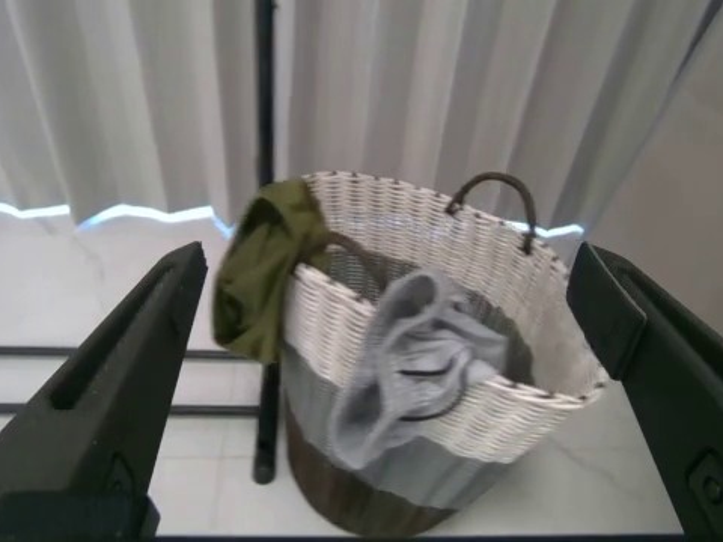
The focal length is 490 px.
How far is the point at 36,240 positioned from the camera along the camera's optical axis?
1298 millimetres

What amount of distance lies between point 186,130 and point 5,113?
46.2 cm

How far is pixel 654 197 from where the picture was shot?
1.21m

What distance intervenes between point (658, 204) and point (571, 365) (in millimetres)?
822

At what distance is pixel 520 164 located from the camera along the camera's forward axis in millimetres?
1463

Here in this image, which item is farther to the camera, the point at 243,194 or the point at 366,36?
the point at 243,194

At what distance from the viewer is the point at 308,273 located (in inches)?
21.68

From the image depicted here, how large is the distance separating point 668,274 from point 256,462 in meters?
1.00

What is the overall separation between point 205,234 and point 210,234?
1.3 cm

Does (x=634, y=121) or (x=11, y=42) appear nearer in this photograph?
(x=11, y=42)

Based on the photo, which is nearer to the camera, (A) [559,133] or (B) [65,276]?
(B) [65,276]

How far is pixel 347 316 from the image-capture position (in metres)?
0.54

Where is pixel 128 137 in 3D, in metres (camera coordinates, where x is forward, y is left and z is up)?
(1.327, 0.641, 0.367)

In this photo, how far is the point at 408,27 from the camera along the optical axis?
121.6 centimetres

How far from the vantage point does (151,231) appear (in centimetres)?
139.2

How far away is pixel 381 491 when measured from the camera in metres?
0.69

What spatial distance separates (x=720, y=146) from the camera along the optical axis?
3.470 feet

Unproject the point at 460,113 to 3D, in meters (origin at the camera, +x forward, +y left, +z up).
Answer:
(1.330, -0.265, 0.426)

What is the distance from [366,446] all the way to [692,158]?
1.06m

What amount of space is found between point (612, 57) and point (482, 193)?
48.7 centimetres

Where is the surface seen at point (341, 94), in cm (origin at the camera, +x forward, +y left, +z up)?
(129.7, 5.6, 47.0)
